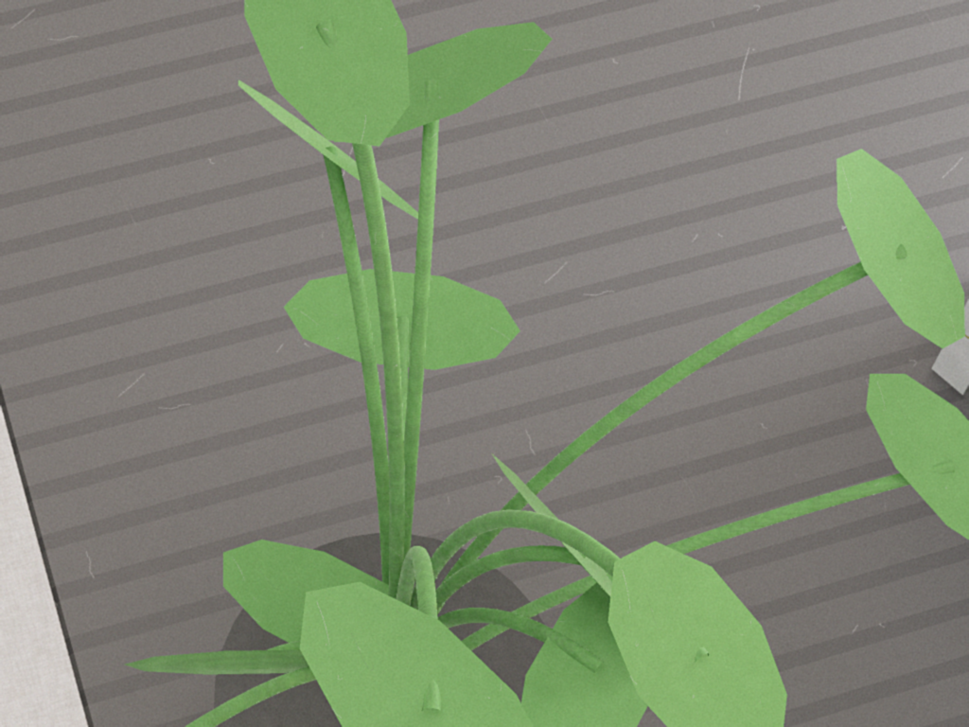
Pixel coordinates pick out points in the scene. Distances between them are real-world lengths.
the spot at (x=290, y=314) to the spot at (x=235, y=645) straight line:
10.5 cm
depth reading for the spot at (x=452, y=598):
77.2 cm
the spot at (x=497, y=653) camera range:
76.5 cm
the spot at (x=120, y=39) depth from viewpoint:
96.4 cm
